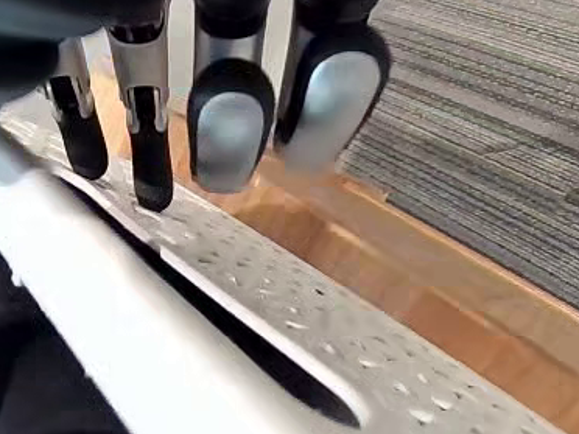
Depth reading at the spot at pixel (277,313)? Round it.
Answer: 0.11m
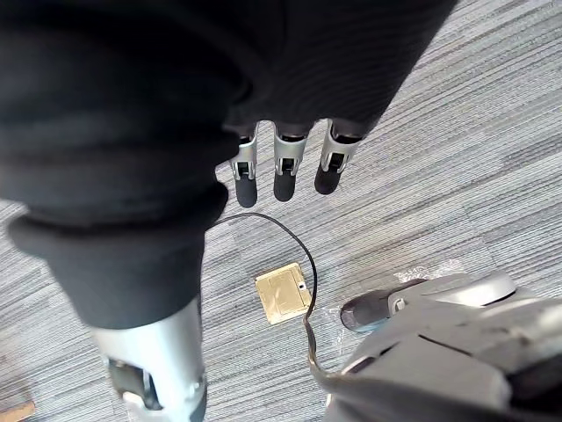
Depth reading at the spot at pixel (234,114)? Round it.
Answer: 0.07m
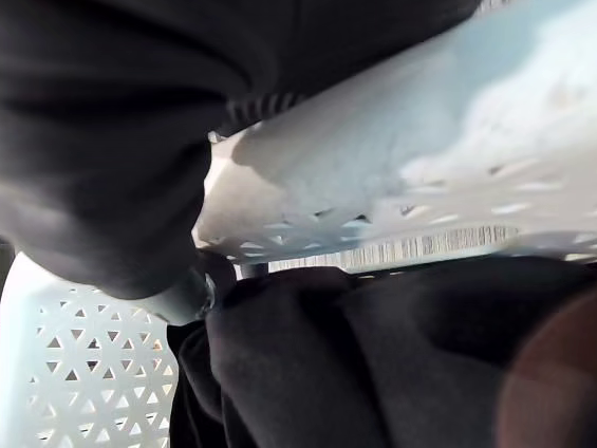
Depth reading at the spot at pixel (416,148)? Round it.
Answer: 0.06m
